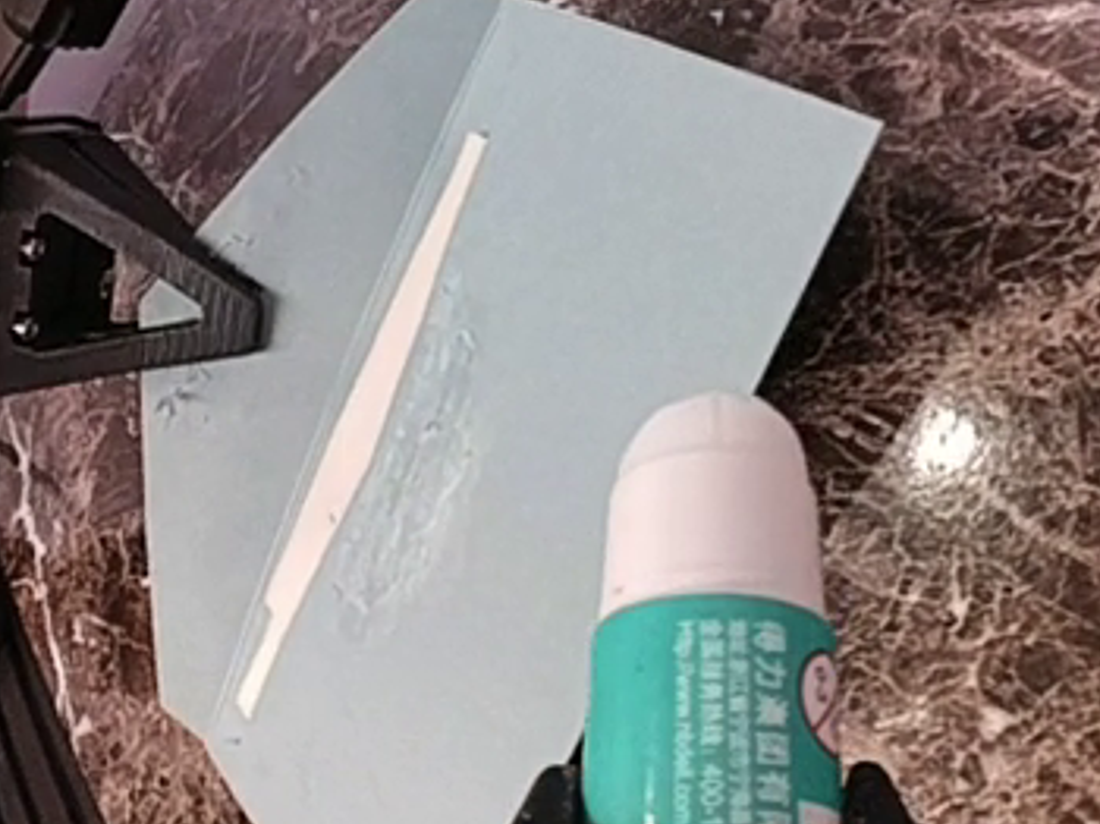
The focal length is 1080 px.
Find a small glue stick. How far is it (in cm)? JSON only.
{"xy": [711, 756], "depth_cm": 8.0}
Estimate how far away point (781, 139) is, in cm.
20.0
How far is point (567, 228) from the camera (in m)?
0.23
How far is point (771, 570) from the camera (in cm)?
9.3
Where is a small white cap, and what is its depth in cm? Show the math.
Pixel: (711, 504)
Endpoints: (612, 505), (817, 502)
Apparent size = √((817 − 612)² + (505 − 502)²) = 205 px
Real size ≈ 2.0 cm
Depth = focal length × real size / apparent size = 1080 × 2.0 / 205 = 10.5 cm
